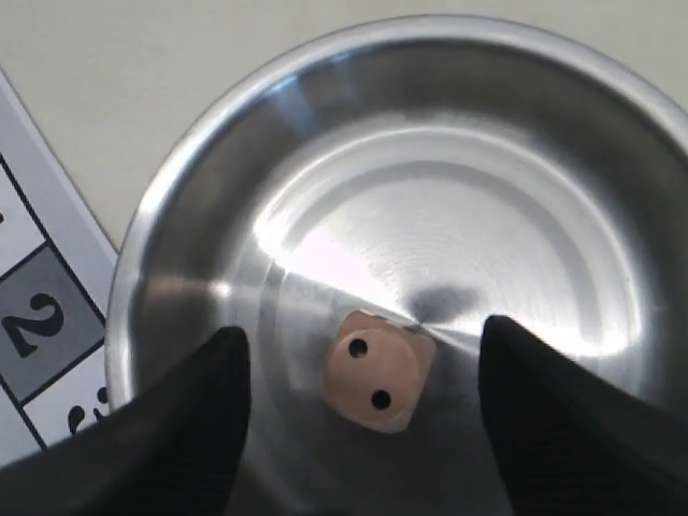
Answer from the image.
> Find a die. Give the pixel, then the depth in millimeters.
(x=376, y=371), 149mm
> What distance separates the surface at (x=249, y=17) from the camera? A rough figure will do. Tell me briefly.
Estimated at 205mm.
> Depth check: which is nearer the camera, the surface at (x=270, y=46) or the surface at (x=360, y=473)? Tell me briefly.
I'd say the surface at (x=360, y=473).
